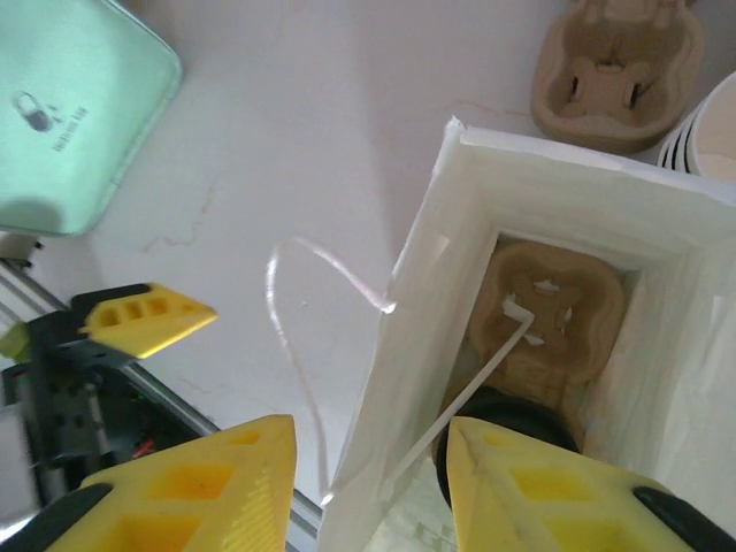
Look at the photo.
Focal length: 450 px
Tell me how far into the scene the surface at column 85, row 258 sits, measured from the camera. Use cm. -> Looks like 55 centimetres.
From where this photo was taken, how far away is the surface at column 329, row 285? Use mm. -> Around 452 millimetres.
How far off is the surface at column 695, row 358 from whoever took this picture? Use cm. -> Roughly 18 centimetres from the viewpoint.
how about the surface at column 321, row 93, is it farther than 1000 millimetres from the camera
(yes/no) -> no
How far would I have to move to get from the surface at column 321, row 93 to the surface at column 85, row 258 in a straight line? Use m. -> The distance is about 0.35 metres.
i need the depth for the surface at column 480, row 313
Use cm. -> 36 centimetres or so.
